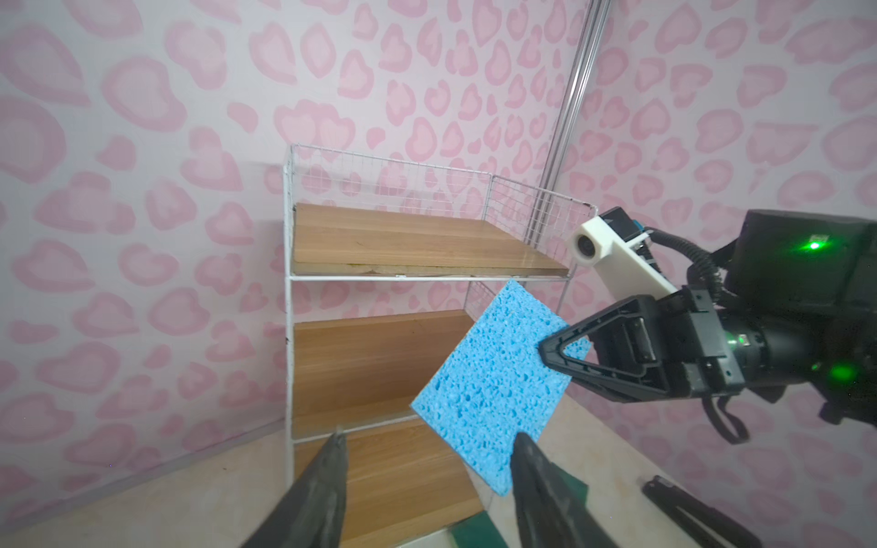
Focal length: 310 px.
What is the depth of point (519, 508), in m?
0.09
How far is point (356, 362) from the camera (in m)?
0.40
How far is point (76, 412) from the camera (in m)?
0.41
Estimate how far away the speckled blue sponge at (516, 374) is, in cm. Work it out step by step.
Actual size ≈ 11.8 cm
Edges: (456, 452), (561, 319)
Apparent size = sqrt((561 - 456)^2 + (452 - 319)^2) = 169 px
Depth = focal length * actual size / apparent size = 310 * 11.8 / 169 = 21.6 cm
